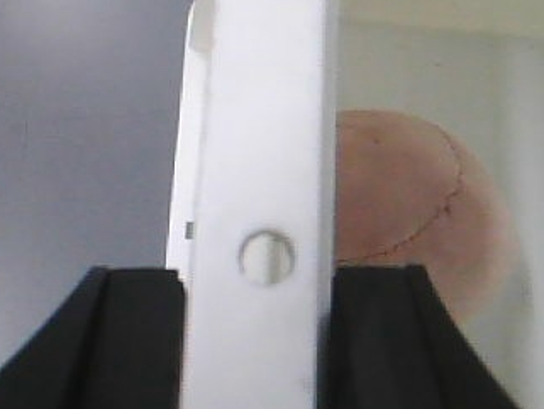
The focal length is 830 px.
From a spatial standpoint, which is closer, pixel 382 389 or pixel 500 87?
pixel 382 389

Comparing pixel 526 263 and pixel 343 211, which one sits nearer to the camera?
pixel 343 211

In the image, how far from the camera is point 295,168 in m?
0.09

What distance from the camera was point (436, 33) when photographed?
2.495 ft

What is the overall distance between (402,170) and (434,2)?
15.30 inches

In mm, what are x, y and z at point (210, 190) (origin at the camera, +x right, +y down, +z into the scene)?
(-7, -1, 90)

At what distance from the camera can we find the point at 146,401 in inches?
3.47

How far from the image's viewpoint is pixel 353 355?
3.63 inches

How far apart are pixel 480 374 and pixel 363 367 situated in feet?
0.04

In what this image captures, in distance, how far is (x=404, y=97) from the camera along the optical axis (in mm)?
626

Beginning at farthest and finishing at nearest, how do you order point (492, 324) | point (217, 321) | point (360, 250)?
point (492, 324) > point (360, 250) > point (217, 321)

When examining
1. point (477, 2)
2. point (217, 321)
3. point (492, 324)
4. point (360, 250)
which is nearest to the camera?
point (217, 321)

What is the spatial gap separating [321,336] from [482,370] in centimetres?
1.9

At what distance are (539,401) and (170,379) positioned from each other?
38.1 cm

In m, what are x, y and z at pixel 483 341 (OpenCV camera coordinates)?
(0.105, 0.067, 0.431)

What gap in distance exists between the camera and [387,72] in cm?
64.7

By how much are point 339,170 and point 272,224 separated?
177 millimetres

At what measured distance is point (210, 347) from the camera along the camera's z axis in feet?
0.28

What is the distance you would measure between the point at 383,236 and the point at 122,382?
170 millimetres

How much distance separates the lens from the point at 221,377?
0.09m

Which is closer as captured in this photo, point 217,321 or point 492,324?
point 217,321

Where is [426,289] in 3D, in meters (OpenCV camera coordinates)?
(0.018, 0.010, 0.103)

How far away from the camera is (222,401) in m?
0.09
